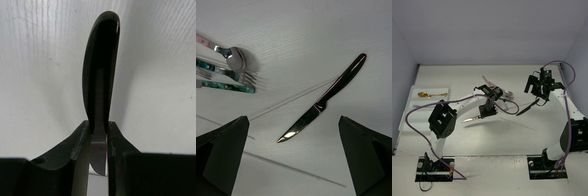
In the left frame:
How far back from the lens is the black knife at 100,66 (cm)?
About 9.4cm
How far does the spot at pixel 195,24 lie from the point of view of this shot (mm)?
About 141mm
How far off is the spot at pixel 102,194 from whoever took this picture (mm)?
About 333mm
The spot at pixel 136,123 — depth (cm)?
About 23.2cm
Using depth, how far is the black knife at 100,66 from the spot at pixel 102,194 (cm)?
About 30.3cm
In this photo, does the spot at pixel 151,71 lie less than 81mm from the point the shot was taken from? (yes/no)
No
